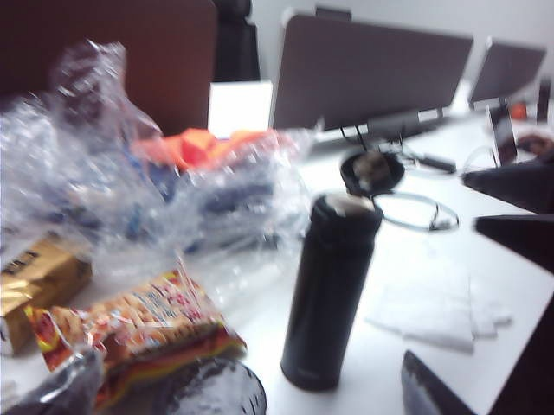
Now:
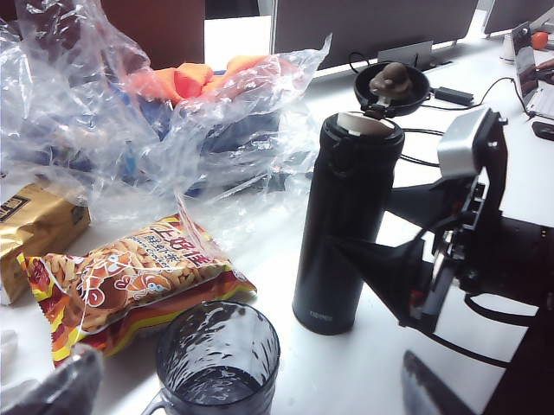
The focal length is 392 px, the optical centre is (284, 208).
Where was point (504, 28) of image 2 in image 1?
[487, 98]
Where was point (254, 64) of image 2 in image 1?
[254, 139]
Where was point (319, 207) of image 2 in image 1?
[307, 273]
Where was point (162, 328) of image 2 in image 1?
[156, 383]
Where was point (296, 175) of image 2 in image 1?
[288, 237]
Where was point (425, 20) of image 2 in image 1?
[412, 92]
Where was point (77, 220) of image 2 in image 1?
[81, 275]
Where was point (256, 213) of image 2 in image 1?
[249, 271]
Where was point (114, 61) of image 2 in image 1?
[130, 132]
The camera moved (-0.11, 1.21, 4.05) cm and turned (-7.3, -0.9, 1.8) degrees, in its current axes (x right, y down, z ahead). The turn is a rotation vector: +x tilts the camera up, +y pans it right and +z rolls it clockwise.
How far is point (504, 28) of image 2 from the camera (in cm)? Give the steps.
Match in image 1: (487, 98)
Lens distortion: small
Corrected for the turn = (487, 98) rotated by (7.3, 0.9, -1.8) degrees = (500, 34)
Parallax in y = 34 - 28 = 6 px, too small to triangulate
Estimated depth ≈ 181.1 cm
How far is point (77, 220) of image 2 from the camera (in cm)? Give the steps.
Match in image 1: (81, 275)
Lens distortion: small
Corrected for the turn = (81, 275) rotated by (7.3, 0.9, -1.8) degrees = (93, 230)
Parallax in x = 93 - 77 = 16 px
Pixels from centre = 93 - 284 = -191 px
Depth = (focal length × move right - pixels from centre × move ahead) / parallax = (392 × (-0.11) - (-191) × 4.05) / 16 = (-43.12 - (-773.55)) / 16 = 730.43 / 16 = 45.7 cm
